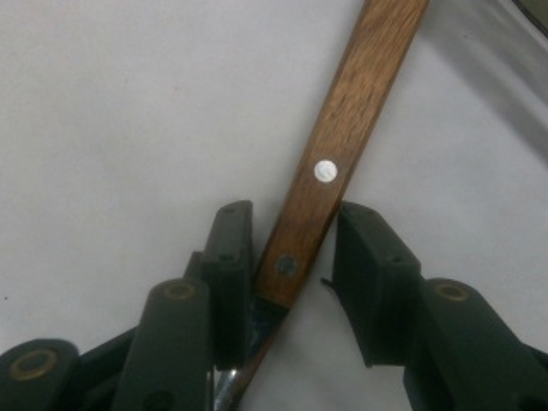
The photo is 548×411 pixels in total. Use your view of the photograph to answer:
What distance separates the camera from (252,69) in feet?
0.362

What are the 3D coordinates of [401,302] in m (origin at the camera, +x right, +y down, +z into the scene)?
(0.024, 0.018, 0.070)

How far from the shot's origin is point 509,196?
11.1 cm

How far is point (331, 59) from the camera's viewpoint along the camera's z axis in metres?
0.110

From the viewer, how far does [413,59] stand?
0.111 metres

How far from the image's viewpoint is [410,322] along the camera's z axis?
0.069 m

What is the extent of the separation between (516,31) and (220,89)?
0.088 m

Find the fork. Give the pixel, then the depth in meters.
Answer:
[331, 146], 0.099 meters

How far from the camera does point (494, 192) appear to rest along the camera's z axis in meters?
0.111

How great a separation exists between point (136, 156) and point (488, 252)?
10.9 cm

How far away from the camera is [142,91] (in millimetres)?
111

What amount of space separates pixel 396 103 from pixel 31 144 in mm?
111

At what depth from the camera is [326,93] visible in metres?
0.111

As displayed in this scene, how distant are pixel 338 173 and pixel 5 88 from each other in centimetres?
10.3

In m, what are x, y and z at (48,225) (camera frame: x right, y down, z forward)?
(-0.069, 0.006, 0.111)
